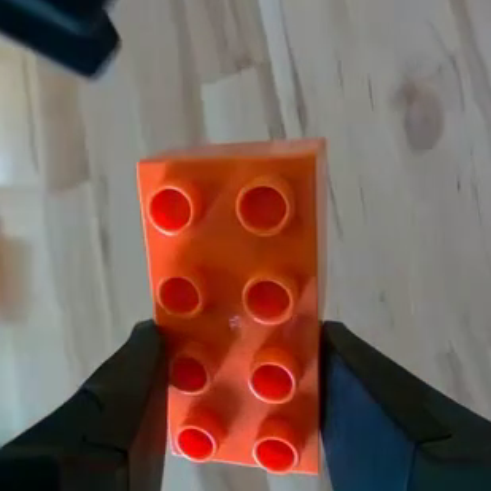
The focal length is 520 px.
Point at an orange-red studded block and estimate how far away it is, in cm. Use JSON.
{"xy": [231, 196], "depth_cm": 8.7}
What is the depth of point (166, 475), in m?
0.299
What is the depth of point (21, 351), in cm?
36.0
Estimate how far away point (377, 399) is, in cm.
7.3
